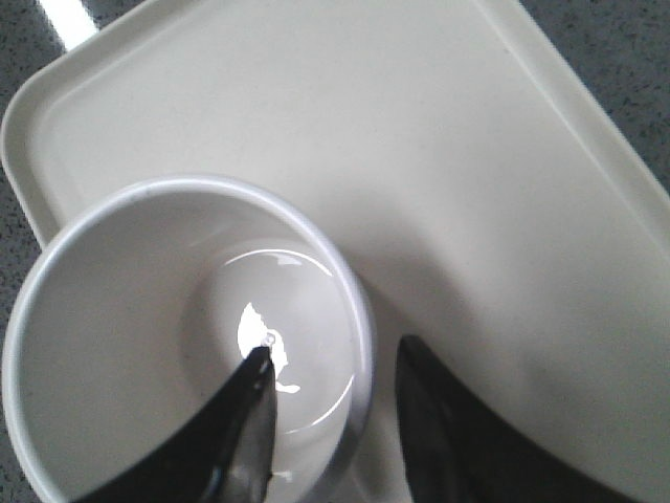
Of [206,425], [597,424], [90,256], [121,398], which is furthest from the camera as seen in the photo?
[597,424]

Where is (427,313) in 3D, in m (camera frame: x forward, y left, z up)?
(0.206, -0.038, -0.030)

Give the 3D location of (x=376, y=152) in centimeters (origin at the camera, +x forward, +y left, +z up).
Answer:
(21.9, -1.9, 3.7)

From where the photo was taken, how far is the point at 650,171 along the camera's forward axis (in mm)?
203

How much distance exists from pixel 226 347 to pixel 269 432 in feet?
0.38

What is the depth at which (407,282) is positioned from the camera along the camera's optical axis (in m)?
0.21

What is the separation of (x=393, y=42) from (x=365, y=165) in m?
0.06

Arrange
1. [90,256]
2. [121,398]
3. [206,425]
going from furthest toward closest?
[121,398] > [90,256] > [206,425]

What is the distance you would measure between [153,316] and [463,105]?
15.0cm

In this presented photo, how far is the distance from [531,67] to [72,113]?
0.20 meters

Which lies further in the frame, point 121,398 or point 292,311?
point 292,311

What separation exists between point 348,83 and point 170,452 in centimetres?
18.3

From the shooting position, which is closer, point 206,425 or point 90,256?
point 206,425

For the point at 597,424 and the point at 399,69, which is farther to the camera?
the point at 399,69

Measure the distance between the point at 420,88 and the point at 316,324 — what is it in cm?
10.8

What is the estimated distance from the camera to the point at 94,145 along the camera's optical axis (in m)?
0.24

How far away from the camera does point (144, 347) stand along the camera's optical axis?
0.19 m

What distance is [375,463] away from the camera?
20.2cm

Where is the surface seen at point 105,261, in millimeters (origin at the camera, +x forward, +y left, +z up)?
(156, 68, -7)

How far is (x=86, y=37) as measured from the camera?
0.25m

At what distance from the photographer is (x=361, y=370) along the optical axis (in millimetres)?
124

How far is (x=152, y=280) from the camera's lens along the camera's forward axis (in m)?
0.18

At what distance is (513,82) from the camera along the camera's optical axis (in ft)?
0.70
